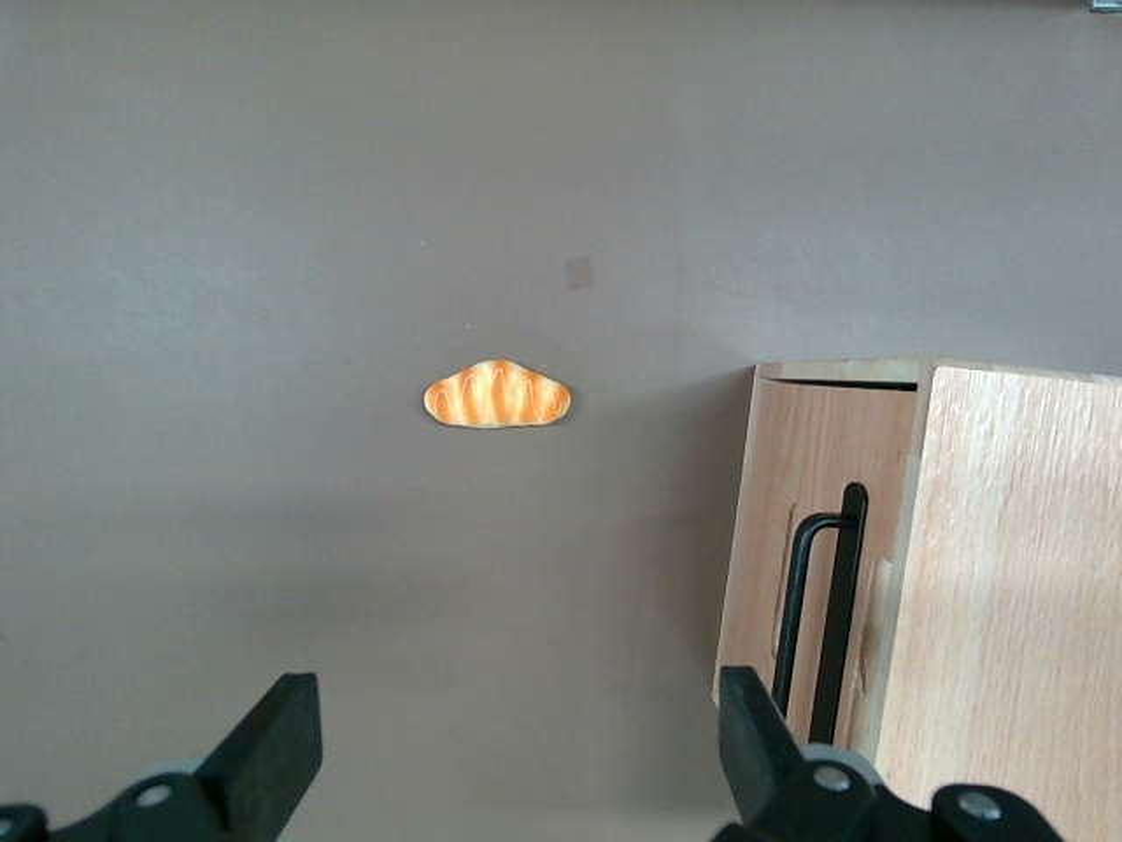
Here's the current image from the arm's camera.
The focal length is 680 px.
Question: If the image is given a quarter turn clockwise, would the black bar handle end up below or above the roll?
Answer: below

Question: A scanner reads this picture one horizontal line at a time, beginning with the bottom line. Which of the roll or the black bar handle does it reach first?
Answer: the black bar handle

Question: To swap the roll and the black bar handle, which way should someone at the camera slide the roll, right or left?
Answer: right

